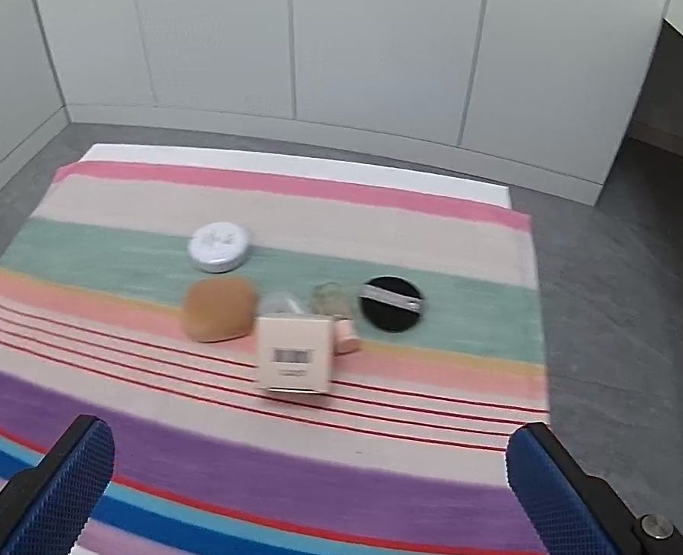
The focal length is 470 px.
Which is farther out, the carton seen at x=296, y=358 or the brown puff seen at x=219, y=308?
the brown puff
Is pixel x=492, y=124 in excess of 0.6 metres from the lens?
yes
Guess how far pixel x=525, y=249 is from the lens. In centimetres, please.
46.8 centimetres
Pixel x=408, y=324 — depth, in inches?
15.6 inches
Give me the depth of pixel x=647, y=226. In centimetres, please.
122.4 centimetres
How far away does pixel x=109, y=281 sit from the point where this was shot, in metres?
0.418 metres
